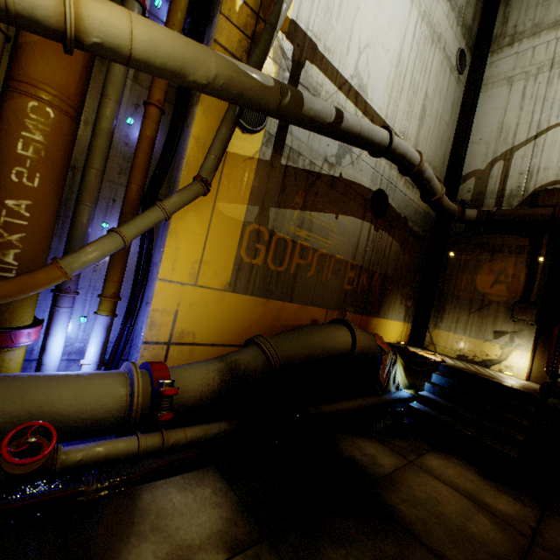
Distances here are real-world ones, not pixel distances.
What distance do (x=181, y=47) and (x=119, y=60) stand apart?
70 centimetres

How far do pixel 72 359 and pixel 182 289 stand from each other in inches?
76.4

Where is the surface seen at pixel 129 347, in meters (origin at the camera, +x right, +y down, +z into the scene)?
(-2.61, 1.17, 4.84)

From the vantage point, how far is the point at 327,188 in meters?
6.75

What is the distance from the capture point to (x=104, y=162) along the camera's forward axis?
13.0 ft

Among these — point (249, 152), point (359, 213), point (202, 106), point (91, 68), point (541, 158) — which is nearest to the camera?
point (91, 68)

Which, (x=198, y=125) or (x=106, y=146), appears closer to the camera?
(x=106, y=146)

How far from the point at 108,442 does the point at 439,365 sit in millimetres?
8149

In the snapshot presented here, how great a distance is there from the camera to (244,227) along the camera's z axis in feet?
17.9

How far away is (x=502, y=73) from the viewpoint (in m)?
9.98

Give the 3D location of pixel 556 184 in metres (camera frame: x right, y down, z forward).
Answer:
(8.27, -2.86, 8.36)

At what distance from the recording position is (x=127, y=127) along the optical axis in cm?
439

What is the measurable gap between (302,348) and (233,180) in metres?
3.34

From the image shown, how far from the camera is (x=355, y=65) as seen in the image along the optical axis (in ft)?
22.2

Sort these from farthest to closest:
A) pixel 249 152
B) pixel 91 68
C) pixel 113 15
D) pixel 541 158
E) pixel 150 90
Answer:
pixel 541 158 > pixel 249 152 > pixel 150 90 > pixel 91 68 > pixel 113 15

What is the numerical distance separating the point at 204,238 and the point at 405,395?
627 cm

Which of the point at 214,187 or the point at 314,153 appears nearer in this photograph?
the point at 214,187

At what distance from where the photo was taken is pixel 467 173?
10.3 m

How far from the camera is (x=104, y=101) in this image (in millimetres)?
3855

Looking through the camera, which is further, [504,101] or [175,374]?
[504,101]

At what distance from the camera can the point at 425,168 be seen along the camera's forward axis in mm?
7148

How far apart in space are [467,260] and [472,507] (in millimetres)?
8125

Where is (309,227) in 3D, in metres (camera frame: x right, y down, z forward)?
(0.68, -1.22, 6.54)
